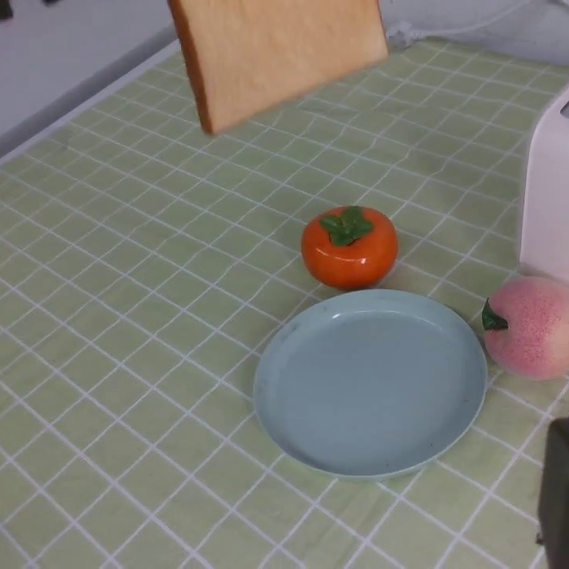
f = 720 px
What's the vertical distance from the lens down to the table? 462 millimeters.
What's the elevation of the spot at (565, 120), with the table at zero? 166 millimeters.
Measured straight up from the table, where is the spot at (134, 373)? 0 millimeters.
